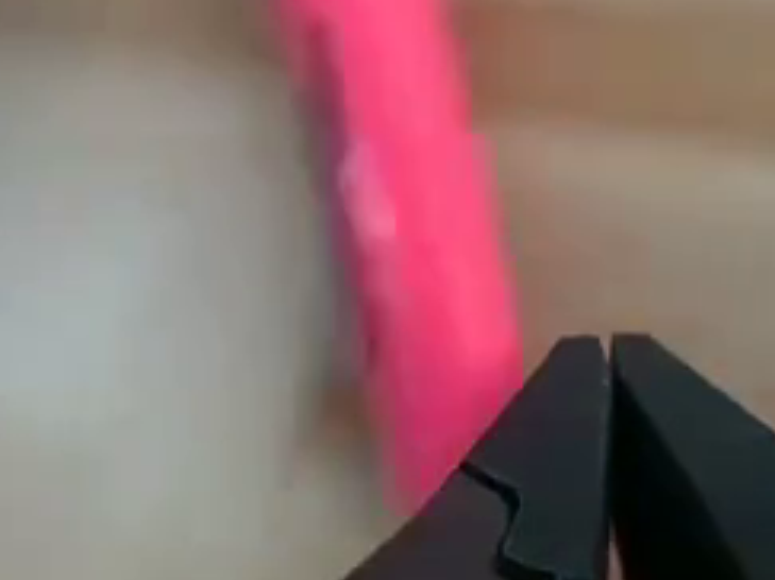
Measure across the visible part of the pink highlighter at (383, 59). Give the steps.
True size: about 1.9 cm
Edge pixels: (297, 80), (453, 44)
Size in pixels = sqrt((453 - 297)^2 + (80 - 44)^2) = 160 px
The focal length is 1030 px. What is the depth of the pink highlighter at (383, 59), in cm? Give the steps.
Distance from the camera = focal length * true size / size in pixels = 1030 * 1.9 / 160 = 12.2 cm
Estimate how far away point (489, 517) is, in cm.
6.6
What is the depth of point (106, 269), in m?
0.130
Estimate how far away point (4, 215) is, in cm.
13.3
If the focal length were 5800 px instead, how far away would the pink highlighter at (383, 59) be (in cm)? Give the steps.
Distance from the camera = focal length * true size / size in pixels = 5800 * 1.9 / 160 = 68.9 cm
